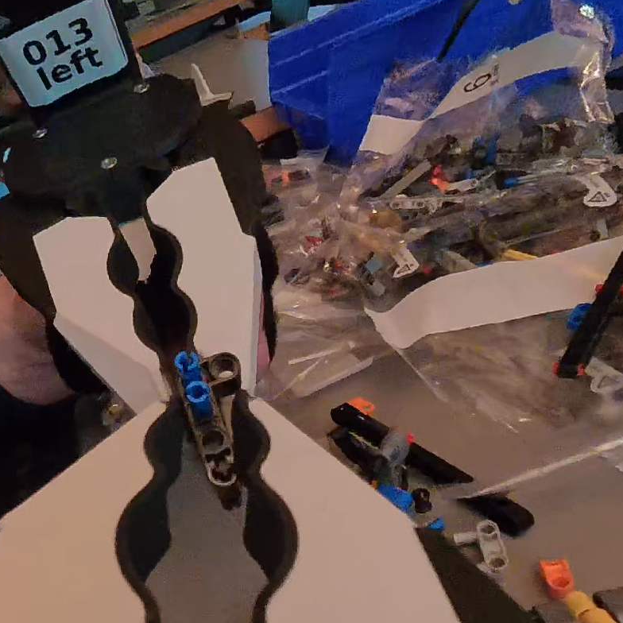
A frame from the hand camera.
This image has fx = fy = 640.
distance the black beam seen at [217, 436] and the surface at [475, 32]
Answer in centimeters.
57
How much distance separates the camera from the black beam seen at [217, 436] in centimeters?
14
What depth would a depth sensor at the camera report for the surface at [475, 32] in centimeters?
63
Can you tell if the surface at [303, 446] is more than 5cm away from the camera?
yes
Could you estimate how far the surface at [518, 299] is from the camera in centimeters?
33
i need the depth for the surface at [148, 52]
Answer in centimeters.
198
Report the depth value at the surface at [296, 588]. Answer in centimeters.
8
